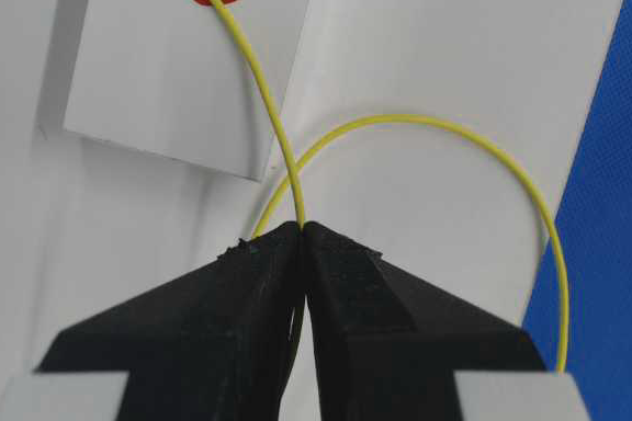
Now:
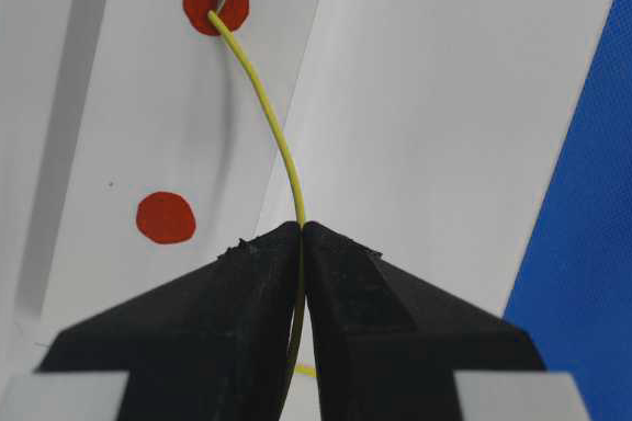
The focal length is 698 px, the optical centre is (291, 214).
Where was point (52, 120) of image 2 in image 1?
out of view
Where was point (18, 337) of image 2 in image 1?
[41, 146]
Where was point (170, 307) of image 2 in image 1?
on the gripper
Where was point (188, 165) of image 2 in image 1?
out of view
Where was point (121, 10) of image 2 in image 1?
out of view
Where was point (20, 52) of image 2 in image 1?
out of view
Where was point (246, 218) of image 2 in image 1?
out of view
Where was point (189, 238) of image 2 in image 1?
out of view
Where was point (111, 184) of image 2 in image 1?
out of view
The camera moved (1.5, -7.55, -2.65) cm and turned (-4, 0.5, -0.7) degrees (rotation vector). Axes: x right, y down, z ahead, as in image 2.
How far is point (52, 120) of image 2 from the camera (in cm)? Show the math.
In image 1: out of view, so can't triangulate
Estimated depth ~ 21.3 cm
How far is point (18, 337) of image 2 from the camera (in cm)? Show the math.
In image 1: (41, 146)
Lens distortion: small
Corrected for the turn = (41, 146) rotated by (4, -0.5, 0.7) degrees = (33, 93)
Parallax in y = 93 - 337 = -244 px
Pixels from centre = 93 - 214 = -121 px
Depth = (focal length * move down - pixels from centre * move ahead) / parallax = (698 * (-7.55) - (-121) * (-2.65)) / (-244) = (-5269.9 - 320.65) / (-244) = -5590.55 / (-244) = 22.9 cm
